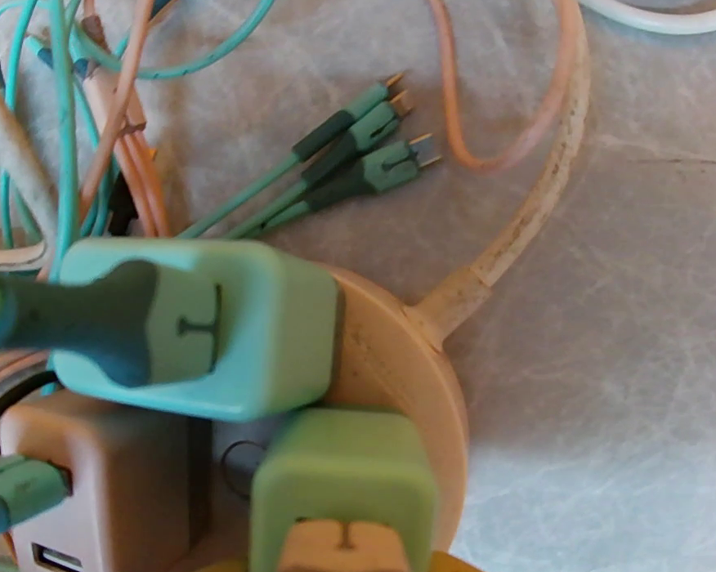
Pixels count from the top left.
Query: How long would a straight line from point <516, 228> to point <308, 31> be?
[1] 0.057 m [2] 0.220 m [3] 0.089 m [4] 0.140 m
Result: 3
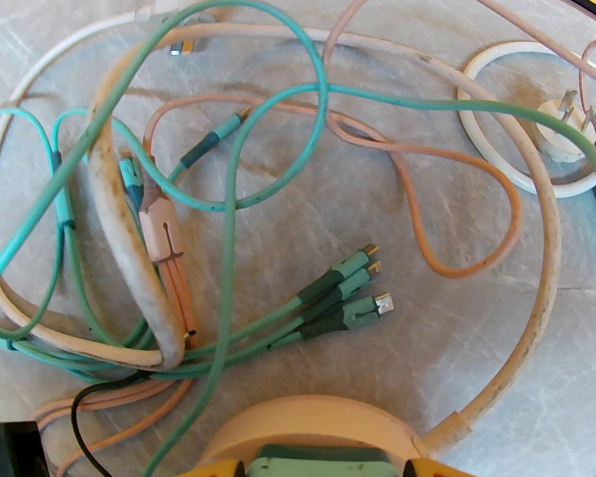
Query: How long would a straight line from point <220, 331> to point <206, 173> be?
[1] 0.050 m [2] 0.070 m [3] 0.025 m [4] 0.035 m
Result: 2
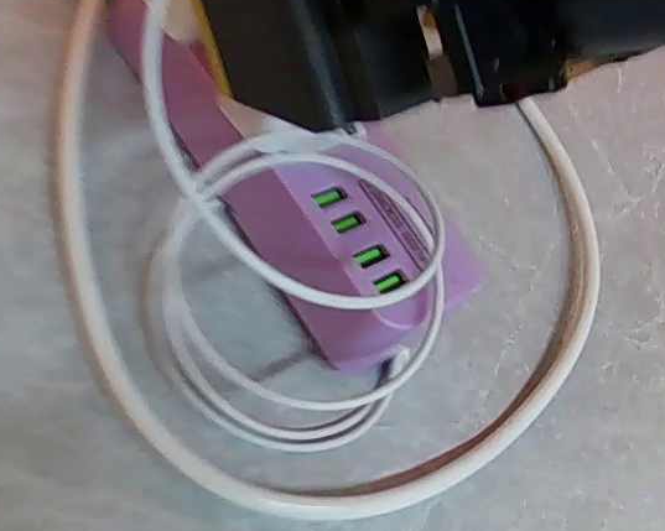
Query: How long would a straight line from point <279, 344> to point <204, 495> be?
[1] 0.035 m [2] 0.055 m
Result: 2
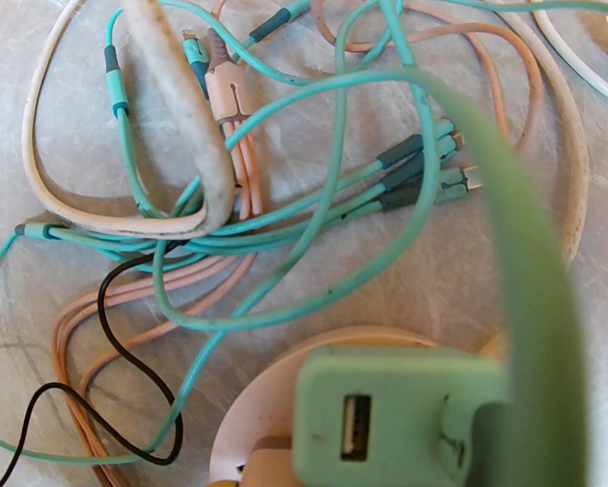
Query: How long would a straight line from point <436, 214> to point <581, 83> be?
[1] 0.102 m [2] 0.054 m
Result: 1
